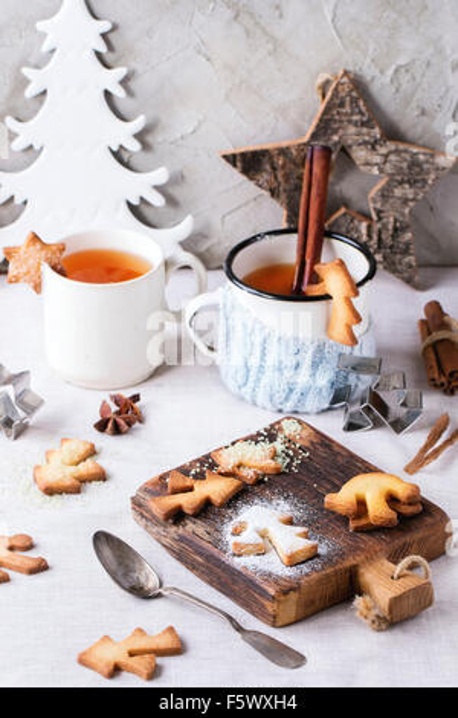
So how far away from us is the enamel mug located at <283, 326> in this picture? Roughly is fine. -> 0.75 m
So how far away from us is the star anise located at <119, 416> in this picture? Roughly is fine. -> 0.76 m
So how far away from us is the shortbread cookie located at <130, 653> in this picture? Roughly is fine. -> 0.63 m
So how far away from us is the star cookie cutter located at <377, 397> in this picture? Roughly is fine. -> 0.78 m
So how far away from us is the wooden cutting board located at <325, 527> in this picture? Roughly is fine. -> 0.68 m
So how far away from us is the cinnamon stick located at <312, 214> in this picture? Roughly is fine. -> 0.78 m
